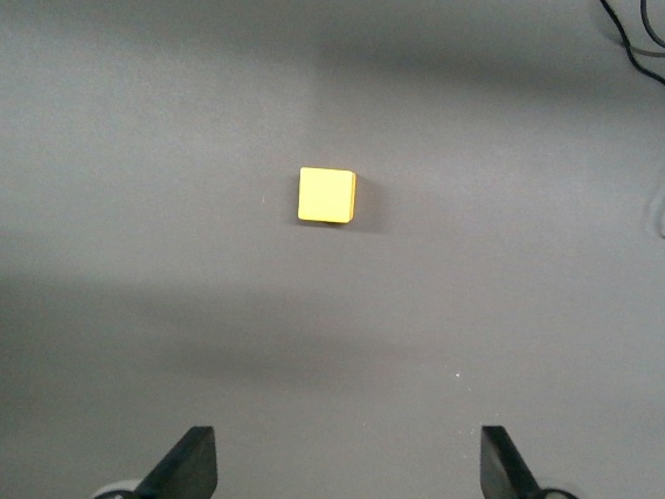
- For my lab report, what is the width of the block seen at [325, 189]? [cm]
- 5 cm
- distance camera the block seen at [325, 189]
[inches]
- 17 in
